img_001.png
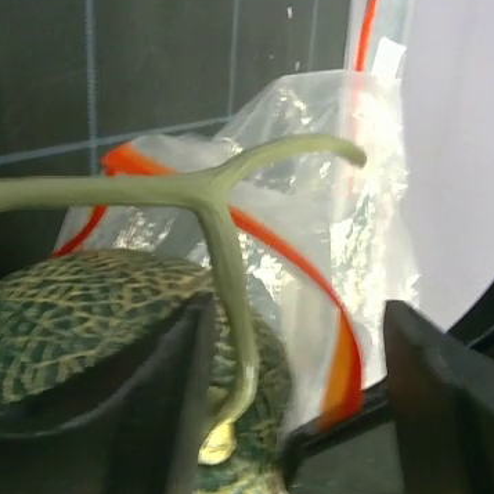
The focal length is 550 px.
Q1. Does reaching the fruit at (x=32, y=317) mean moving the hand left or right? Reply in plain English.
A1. To line up with the fruit at (x=32, y=317), the gripper must shift left.

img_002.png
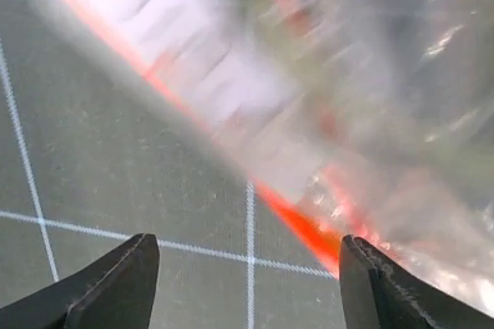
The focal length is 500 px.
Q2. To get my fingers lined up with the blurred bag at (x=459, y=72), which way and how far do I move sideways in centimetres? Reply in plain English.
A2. Relative to the jaws, the side-to-side position of the blurred bag at (x=459, y=72) is 6.9 centimeters right.

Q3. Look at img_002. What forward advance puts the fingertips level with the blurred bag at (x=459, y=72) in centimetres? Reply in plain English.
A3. In the gripper's forward direction, the gap from the tips to the blurred bag at (x=459, y=72) measures 5.0 centimeters.

